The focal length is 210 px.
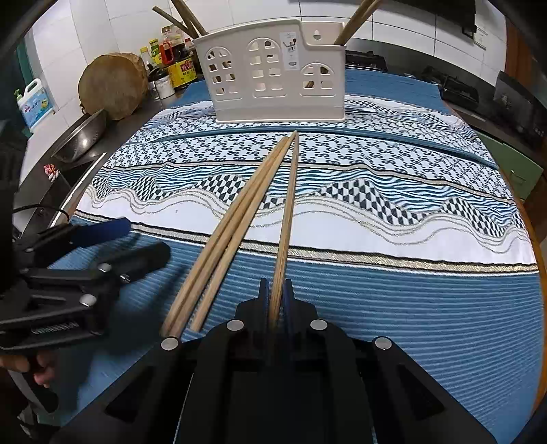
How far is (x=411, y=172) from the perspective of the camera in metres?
0.179

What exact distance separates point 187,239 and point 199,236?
11mm

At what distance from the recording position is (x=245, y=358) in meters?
0.065

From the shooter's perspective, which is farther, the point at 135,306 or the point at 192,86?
the point at 192,86

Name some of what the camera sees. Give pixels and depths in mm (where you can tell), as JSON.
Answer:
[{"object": "round wooden block", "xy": [113, 85]}, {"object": "patterned blue cloth", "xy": [410, 294], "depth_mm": 118}, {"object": "metal bowl", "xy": [80, 137]}, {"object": "white house-shaped utensil holder", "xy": [277, 72], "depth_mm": 200}]

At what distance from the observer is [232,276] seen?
0.146 metres

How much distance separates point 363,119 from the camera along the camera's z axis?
242 millimetres

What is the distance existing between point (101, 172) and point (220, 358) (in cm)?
40.2

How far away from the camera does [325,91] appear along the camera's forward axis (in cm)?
21.2

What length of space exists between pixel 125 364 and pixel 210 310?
9.2 cm

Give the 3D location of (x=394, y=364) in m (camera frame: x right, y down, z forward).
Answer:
(0.042, 0.045, 0.053)

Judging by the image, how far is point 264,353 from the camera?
0.068 meters

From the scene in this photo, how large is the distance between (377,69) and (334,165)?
647mm

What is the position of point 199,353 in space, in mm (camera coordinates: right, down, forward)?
(-26, 43, 62)

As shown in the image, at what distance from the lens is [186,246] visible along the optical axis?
0.167m

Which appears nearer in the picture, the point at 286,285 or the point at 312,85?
the point at 286,285

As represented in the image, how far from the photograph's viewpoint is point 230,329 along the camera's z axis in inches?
3.00
